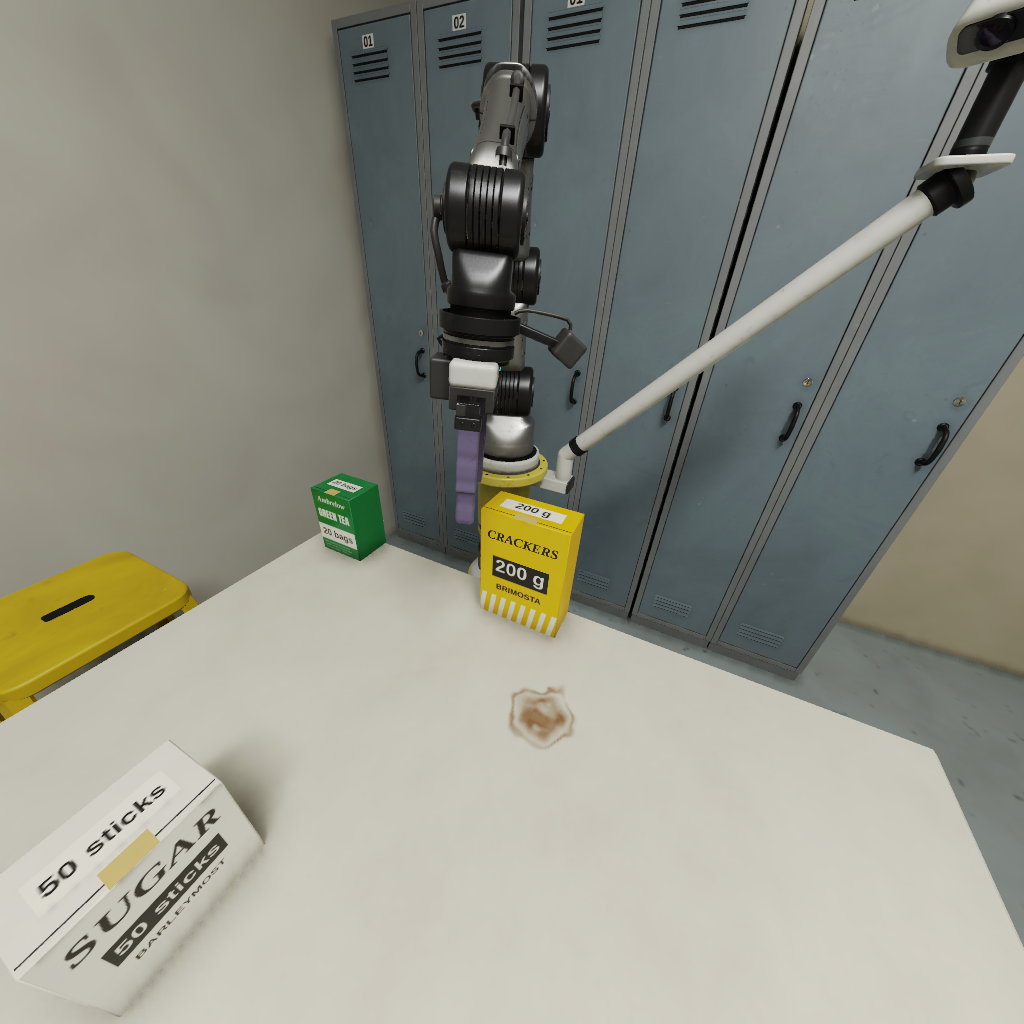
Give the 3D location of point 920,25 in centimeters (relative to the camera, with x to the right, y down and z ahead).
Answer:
(73.6, -87.6, 69.2)

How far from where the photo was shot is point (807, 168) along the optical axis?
82.7 centimetres

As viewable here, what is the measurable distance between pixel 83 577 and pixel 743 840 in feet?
3.816

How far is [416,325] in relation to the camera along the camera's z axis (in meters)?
1.412

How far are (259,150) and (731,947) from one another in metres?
1.787

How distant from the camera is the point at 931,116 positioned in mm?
730

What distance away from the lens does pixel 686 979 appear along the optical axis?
30.1cm

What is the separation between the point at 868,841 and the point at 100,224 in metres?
1.644

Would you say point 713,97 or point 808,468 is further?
point 808,468

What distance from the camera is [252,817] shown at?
1.230ft

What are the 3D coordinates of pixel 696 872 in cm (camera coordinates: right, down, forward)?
(17.1, 33.4, 35.7)

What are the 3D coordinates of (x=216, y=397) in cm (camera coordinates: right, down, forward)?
(-87.2, -33.8, 113.4)

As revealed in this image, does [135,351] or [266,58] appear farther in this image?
[266,58]

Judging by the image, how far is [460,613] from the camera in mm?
614

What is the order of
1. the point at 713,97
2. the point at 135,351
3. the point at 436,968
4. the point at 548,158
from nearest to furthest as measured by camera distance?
the point at 436,968, the point at 713,97, the point at 135,351, the point at 548,158

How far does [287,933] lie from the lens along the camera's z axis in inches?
12.25

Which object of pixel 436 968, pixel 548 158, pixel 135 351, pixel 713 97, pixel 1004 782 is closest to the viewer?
pixel 436 968

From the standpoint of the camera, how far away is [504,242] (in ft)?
0.930

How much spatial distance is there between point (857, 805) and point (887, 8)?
1.301m

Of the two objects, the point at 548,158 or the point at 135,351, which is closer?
the point at 135,351

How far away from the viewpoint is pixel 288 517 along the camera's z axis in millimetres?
1463

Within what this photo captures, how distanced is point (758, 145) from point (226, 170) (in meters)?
1.307

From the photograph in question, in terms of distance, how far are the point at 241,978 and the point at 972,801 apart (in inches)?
69.85
